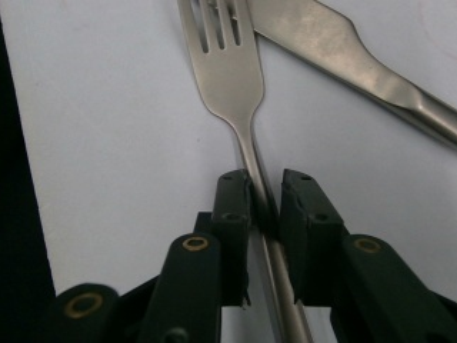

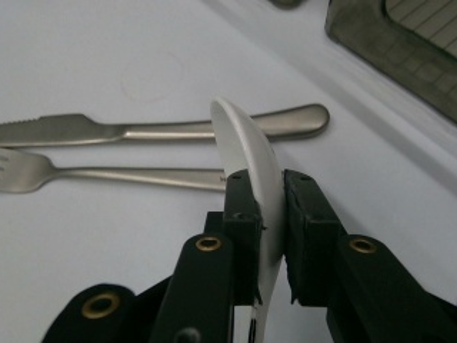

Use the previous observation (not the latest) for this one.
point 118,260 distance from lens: 4 inches
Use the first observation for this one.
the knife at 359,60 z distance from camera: 4 inches
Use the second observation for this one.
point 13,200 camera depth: 7 inches
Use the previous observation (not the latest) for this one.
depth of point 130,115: 4 inches
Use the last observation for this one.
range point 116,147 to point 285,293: 5 inches
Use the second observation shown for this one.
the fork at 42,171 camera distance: 7 inches
